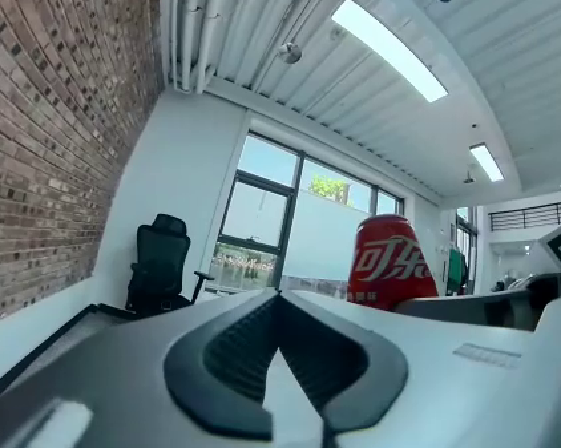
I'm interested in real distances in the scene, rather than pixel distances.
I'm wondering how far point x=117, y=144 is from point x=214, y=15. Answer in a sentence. I'd say 1.25 m.
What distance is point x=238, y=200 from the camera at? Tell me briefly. Roughly 2.43 m from the viewpoint.
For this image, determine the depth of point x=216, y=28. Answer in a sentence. Point x=216, y=28 sits about 1.26 m away.
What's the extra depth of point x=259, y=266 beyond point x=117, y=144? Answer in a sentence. It's 1.28 m farther away.
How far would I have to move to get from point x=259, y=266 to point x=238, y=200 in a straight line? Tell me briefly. Approximately 0.88 m.
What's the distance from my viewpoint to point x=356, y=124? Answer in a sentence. I'd say 2.34 m.
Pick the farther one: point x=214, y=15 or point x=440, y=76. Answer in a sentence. Point x=440, y=76 is farther.
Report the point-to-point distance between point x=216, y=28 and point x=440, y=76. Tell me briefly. Around 2.16 m.
